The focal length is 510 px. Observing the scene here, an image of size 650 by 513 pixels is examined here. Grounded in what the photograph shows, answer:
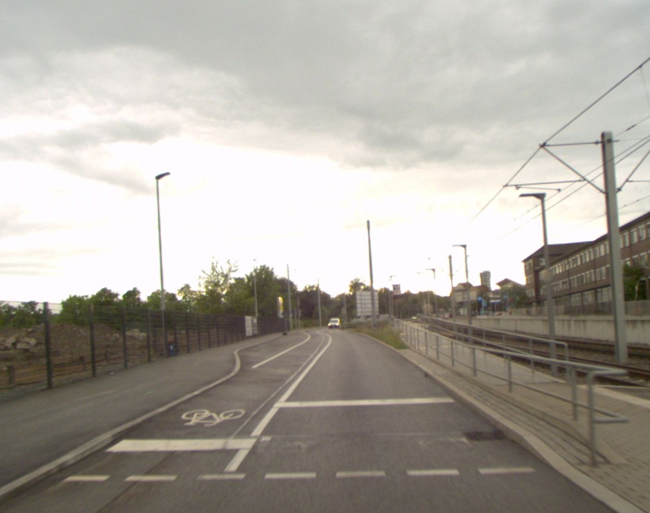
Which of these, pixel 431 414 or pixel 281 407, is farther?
pixel 281 407

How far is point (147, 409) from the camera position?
931 centimetres

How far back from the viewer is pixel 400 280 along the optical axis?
41149mm

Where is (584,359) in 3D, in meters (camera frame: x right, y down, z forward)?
(8.62, 3.45, 16.46)

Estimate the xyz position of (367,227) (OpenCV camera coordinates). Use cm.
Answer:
(385, -241, 4559)

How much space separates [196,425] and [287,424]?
144 cm

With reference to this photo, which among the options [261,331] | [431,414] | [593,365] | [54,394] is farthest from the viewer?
[261,331]

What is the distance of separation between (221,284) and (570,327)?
188 feet

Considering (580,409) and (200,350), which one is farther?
(200,350)

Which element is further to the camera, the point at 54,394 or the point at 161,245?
the point at 161,245

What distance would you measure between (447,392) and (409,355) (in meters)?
8.66

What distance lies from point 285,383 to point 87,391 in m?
4.86

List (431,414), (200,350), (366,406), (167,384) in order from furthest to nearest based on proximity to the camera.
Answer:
(200,350), (167,384), (366,406), (431,414)

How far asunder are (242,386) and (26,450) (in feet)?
21.0

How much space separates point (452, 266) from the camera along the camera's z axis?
48322mm

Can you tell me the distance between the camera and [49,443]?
6.76 meters

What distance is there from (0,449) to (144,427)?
188 centimetres

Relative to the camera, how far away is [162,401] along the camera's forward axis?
1008 centimetres

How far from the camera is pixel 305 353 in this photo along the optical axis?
2324cm

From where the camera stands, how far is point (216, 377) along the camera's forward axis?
1420 cm

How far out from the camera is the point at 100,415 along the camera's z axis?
8.77 metres

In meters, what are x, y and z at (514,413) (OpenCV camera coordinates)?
(2.84, 2.34, 7.34)

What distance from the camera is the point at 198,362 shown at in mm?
19400
